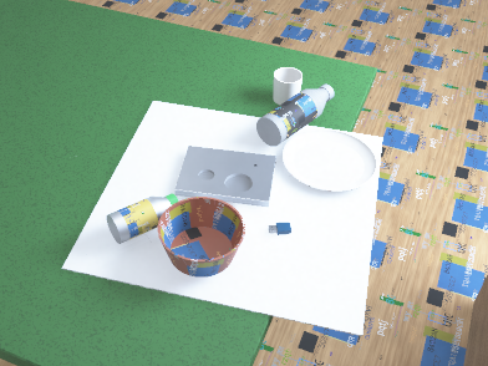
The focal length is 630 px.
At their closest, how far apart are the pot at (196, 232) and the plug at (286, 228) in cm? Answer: 5.5
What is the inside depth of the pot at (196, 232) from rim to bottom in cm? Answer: 4.8
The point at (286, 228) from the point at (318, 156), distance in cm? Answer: 18.4
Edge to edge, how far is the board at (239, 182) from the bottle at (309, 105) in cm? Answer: 2.7
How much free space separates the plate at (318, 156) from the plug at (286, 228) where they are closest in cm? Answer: 8.4
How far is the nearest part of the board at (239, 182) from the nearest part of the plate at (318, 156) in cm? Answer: 1.0
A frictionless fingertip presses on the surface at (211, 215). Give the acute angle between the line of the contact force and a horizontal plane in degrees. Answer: 16
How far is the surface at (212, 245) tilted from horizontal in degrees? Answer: 0
